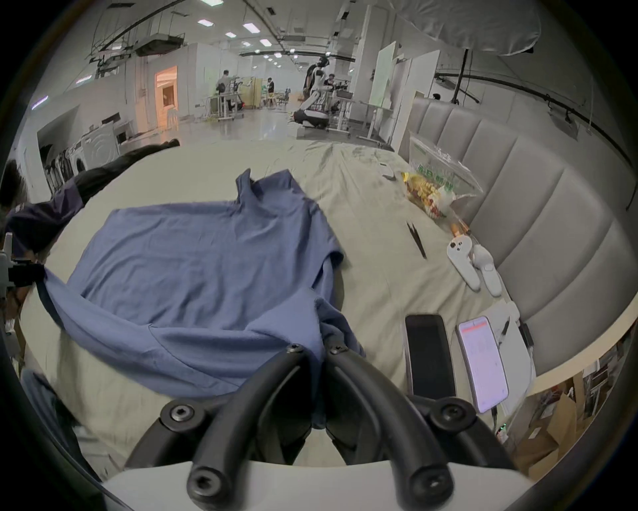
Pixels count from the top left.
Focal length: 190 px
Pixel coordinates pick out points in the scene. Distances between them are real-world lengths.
The direct distance between the point at (397,132) and the point at (267,107) works out to 4759 mm.
The camera is separated from the point at (207,200) by 402 mm.
In the real scene, the point at (427,127) and the point at (255,242) are separated by 822 mm, point to point.
By my estimate, the point at (427,127) is 596 mm from the camera.
The point at (255,242) has a depth from the camera of 330 mm.
Between the point at (267,107) and the point at (359,284), the one lying at greater depth is the point at (267,107).
The point at (476,283) lies at roughly 308 mm from the camera.
